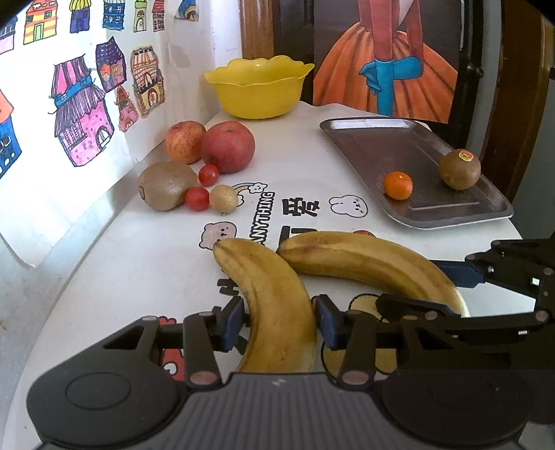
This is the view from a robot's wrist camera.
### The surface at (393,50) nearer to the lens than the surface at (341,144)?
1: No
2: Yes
1

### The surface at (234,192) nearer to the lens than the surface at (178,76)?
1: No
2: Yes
2

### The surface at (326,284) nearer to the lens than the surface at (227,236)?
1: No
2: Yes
2

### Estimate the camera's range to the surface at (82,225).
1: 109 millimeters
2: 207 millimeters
2

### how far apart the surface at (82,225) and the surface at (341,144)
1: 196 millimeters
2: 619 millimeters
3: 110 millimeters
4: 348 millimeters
4

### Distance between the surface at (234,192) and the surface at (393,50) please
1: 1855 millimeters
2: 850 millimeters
2

